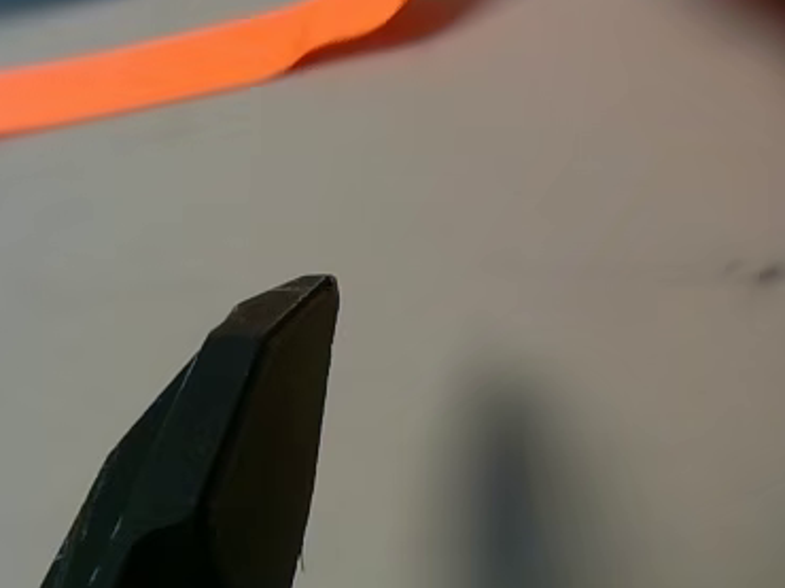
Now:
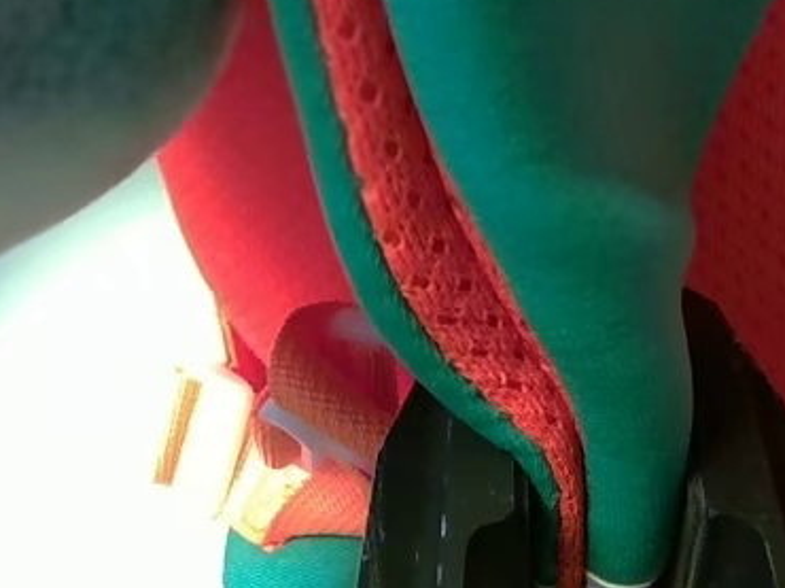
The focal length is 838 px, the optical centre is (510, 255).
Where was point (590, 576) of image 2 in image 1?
out of view
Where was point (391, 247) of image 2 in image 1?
moved
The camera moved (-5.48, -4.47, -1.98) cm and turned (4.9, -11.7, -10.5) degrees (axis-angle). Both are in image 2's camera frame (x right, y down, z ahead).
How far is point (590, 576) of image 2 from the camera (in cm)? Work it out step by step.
Match in image 1: out of view, so can't triangulate
Depth ≈ 8.8 cm
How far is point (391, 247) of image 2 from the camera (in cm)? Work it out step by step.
Match in image 1: it moved, so can't triangulate
Depth ≈ 7.4 cm
